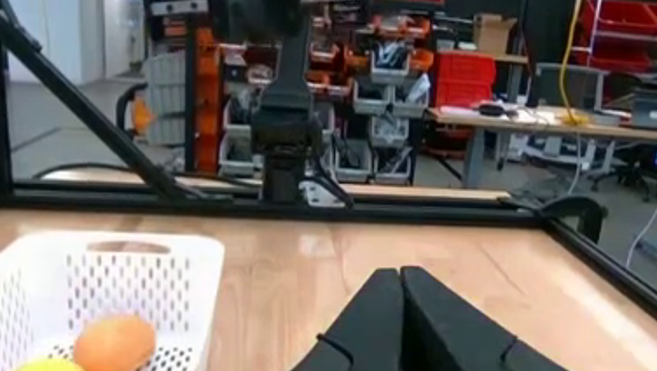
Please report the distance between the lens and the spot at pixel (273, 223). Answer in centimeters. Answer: 72.3
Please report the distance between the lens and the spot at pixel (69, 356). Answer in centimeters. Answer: 41.4
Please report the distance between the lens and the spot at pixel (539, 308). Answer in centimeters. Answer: 54.7
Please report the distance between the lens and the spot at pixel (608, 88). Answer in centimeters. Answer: 304.9
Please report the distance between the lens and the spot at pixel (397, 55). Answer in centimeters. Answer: 220.8
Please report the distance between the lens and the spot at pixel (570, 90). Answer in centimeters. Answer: 283.6
